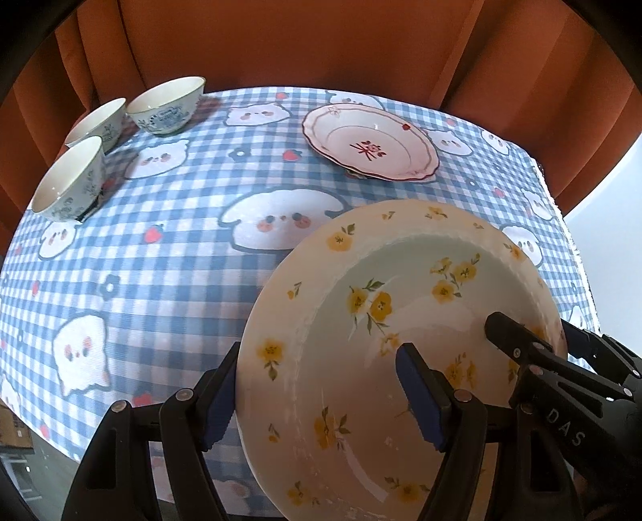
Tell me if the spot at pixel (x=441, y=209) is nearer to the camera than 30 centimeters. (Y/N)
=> Y
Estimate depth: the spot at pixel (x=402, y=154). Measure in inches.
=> 11.5 inches
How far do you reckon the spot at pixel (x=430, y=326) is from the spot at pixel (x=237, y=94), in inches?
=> 18.6 inches
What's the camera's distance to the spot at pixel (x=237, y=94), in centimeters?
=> 33.8 centimeters
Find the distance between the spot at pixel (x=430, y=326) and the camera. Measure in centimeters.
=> 13.2 centimeters
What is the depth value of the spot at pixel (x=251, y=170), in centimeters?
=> 25.5 centimeters
